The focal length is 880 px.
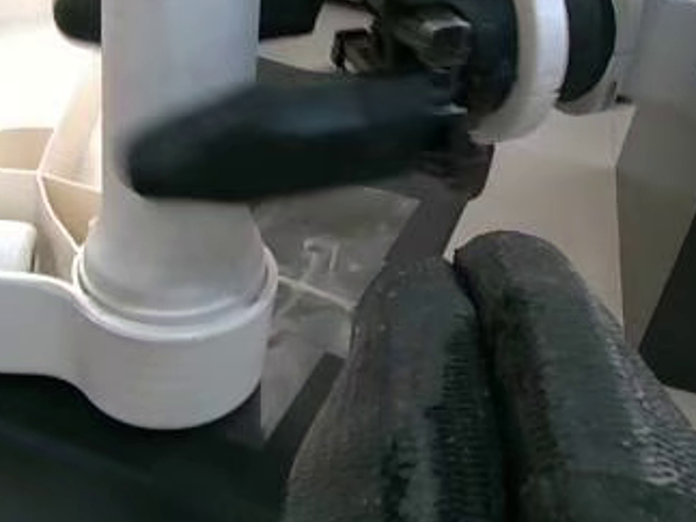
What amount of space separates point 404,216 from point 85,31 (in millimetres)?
176

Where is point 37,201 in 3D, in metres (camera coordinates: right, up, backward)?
(-0.100, 0.020, -0.292)

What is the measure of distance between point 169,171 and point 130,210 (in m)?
0.040

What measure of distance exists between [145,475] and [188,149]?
0.110 metres

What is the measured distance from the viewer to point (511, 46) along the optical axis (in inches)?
9.03

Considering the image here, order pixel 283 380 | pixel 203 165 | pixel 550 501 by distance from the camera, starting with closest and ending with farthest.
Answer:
pixel 550 501 < pixel 203 165 < pixel 283 380

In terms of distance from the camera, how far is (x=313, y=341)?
0.323 meters

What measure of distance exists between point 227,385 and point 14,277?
7.0 centimetres

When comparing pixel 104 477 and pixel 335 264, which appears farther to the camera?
pixel 335 264

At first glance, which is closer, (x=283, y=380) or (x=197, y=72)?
(x=197, y=72)

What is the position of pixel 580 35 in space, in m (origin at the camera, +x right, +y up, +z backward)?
(0.067, 0.064, -0.243)

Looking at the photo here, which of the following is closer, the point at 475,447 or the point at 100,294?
the point at 475,447

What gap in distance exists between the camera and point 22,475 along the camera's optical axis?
0.263 m

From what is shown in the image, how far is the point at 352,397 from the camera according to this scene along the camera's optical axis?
7.2cm

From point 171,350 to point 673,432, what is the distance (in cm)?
20.9

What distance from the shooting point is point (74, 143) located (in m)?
0.323

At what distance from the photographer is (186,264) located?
0.814 ft

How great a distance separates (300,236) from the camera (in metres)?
0.383

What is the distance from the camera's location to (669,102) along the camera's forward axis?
266mm

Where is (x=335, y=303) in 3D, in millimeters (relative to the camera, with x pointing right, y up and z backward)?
(-4, -16, -344)

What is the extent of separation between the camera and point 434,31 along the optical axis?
0.705 ft

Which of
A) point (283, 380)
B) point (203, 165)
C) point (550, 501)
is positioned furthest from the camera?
point (283, 380)
